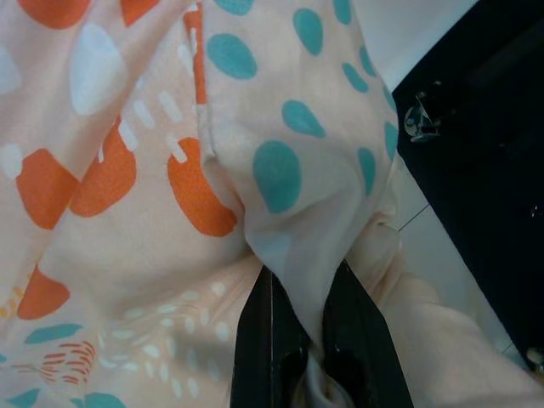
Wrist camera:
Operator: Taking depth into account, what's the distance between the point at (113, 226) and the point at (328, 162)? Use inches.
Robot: It comes to 2.4 in.
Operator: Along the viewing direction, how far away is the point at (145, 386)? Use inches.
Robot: Its depth is about 5.1 in.
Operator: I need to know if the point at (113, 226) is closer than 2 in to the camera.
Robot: No.
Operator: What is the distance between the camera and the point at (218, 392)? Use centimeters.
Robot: That's 12.7 cm.
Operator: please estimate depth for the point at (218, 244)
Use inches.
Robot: 3.9 in from the camera.
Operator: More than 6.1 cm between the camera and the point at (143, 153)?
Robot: Yes.
